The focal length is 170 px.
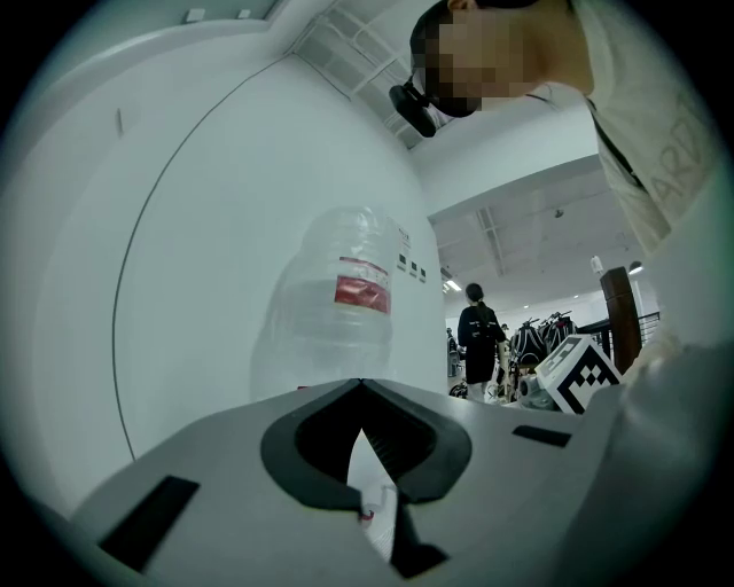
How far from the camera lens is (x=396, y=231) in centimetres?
51.0

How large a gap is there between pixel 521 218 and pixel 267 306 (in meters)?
4.988

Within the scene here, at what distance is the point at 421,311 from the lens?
1.105m

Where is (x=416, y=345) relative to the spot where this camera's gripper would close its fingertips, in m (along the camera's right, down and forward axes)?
(0.294, 0.262, 0.871)

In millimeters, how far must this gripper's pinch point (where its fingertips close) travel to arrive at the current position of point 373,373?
265

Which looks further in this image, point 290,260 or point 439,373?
point 439,373

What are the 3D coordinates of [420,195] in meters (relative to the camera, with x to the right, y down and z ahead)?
(0.583, -1.049, 1.669)

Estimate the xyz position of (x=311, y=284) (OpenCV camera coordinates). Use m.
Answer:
(-0.113, -0.016, 0.347)

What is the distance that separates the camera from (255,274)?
16.45 inches

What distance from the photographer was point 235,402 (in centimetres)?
31.0

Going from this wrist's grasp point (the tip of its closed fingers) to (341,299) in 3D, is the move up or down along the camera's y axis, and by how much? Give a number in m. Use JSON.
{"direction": "up", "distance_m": 0.040}

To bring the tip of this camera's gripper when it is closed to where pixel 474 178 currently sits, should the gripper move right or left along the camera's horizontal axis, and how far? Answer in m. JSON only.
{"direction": "right", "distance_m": 1.034}

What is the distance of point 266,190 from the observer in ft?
1.559

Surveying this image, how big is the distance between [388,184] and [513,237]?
15.072 ft

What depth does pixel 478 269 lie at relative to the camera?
5.417 m

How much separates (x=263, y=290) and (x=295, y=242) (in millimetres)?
193

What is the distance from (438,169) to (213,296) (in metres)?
2.307

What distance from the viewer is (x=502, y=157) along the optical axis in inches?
43.65

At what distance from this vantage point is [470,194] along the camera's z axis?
133.4 centimetres

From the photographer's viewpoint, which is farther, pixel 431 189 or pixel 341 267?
pixel 431 189

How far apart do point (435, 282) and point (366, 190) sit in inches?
36.30

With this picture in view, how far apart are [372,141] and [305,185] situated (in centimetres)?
103.9

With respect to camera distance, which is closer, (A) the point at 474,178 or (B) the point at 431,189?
(A) the point at 474,178

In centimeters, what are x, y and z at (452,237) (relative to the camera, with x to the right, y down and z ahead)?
(218.8, -139.6, 400.6)

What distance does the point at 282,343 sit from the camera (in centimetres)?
36.2

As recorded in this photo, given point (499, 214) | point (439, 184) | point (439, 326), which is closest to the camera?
point (439, 326)

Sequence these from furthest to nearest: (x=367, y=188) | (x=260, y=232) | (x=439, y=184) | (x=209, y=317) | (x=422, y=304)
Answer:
(x=439, y=184)
(x=422, y=304)
(x=367, y=188)
(x=260, y=232)
(x=209, y=317)
